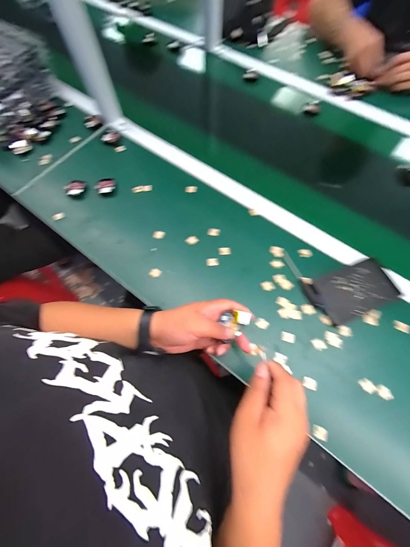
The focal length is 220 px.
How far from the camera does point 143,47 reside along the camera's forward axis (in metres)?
0.782

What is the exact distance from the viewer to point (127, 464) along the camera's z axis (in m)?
0.192

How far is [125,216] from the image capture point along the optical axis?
505 millimetres

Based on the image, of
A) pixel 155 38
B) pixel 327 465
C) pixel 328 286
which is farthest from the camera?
pixel 327 465

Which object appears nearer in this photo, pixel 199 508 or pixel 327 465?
pixel 199 508

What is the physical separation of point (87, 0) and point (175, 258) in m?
1.086

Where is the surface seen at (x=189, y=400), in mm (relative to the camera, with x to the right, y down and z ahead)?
(-23, 188, 324)

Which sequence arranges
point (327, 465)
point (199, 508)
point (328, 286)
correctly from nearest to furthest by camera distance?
point (199, 508) → point (328, 286) → point (327, 465)

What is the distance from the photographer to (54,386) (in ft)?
0.664

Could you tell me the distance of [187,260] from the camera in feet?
1.472

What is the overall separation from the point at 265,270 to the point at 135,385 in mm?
303

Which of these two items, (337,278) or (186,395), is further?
(337,278)

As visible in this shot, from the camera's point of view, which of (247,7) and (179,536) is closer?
(179,536)

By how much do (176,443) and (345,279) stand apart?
0.382m

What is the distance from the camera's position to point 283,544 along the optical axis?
0.853 meters

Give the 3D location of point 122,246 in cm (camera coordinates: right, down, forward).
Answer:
(-17.9, -5.9, 47.4)

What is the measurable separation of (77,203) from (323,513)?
1.356 metres

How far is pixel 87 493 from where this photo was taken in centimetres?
16.2

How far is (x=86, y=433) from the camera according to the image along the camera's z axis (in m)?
0.188

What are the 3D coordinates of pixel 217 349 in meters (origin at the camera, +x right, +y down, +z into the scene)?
(0.018, 0.113, 0.327)

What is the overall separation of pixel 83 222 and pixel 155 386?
40.1 centimetres

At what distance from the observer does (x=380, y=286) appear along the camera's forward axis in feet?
1.326

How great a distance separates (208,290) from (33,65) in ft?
2.439
